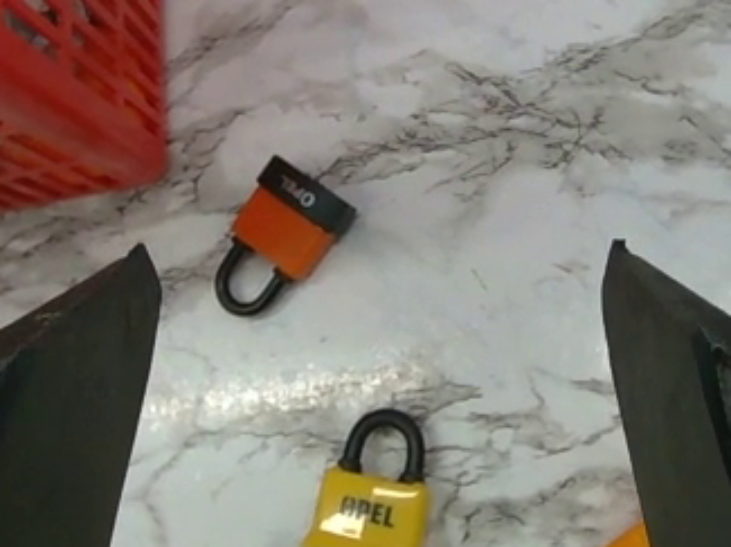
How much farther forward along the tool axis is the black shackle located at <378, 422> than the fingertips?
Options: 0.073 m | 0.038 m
0.073 m

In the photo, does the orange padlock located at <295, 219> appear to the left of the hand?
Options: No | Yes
Yes

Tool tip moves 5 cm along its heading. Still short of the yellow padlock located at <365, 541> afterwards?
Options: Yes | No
No

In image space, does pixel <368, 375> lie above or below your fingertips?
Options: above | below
below

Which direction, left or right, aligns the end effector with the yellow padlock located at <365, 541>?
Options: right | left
left

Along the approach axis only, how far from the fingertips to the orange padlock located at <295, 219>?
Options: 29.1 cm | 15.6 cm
15.6 cm

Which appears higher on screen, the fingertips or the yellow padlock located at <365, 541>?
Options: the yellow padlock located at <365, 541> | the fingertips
the fingertips

